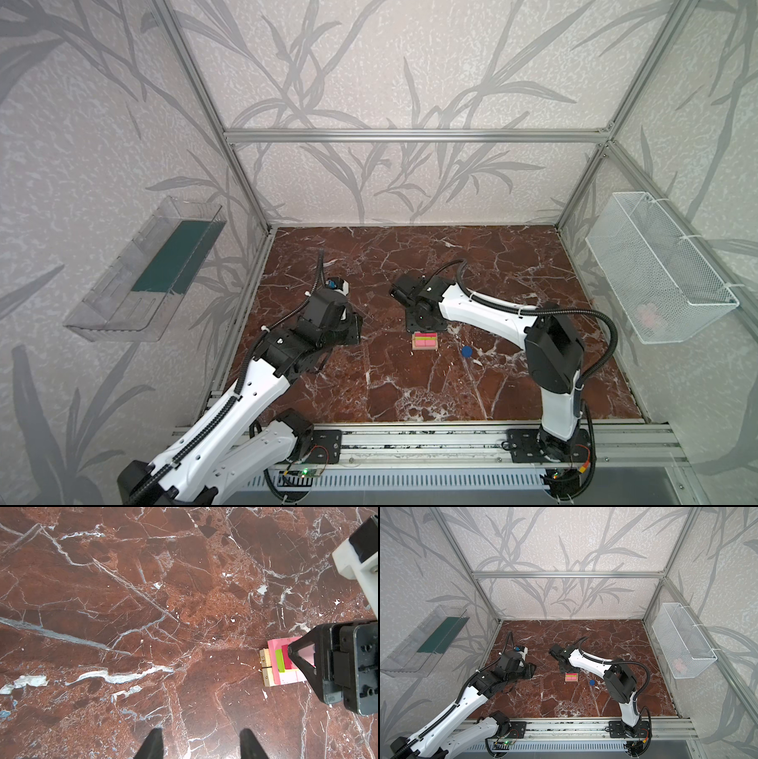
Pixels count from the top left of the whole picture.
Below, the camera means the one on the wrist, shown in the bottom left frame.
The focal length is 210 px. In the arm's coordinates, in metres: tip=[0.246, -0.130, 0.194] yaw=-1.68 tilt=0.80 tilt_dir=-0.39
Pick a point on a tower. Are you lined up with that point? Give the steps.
Tower: pixel (274, 663)
Going straight down, the gripper lands at: (162, 710)
Offset right in the image ≈ 0.154 m
Offset up in the image ≈ 0.056 m
Image right, in the arm's axes = (cos(yaw), sin(yaw)) = (cos(-1.68), sin(-1.68)) = (-0.109, -0.994)
Image up, in the arm's axes = (-sin(yaw), cos(yaw)) = (0.994, -0.109)
Move = offset right × image right + offset up × image up = 0.154 × (-0.109, -0.994) + 0.056 × (0.994, -0.109) = (0.039, -0.159) m
Goal = tip + move = (0.246, -0.130) + (0.039, -0.159) = (0.285, -0.289) m
Distance to move = √(0.039² + (-0.159)²) = 0.164 m
Lined up (within 0.02 m)? 0.164 ≥ 0.02, so no
